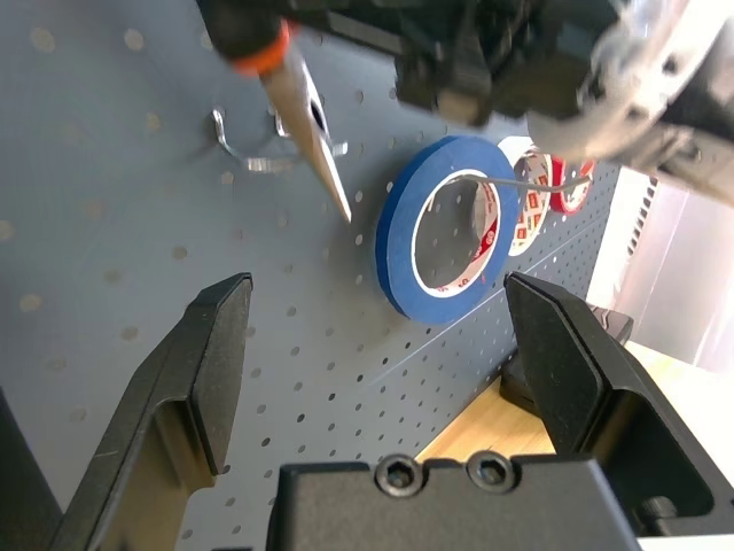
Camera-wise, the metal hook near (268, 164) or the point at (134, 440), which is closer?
The point at (134, 440).
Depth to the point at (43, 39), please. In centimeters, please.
Approximately 13.0 cm.
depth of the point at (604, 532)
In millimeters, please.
Approximately 53 mm.
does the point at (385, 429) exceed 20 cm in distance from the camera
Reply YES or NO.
YES.
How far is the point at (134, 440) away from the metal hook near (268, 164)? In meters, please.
Approximately 0.152 m.
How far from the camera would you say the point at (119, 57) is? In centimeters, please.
Approximately 14.6 cm.
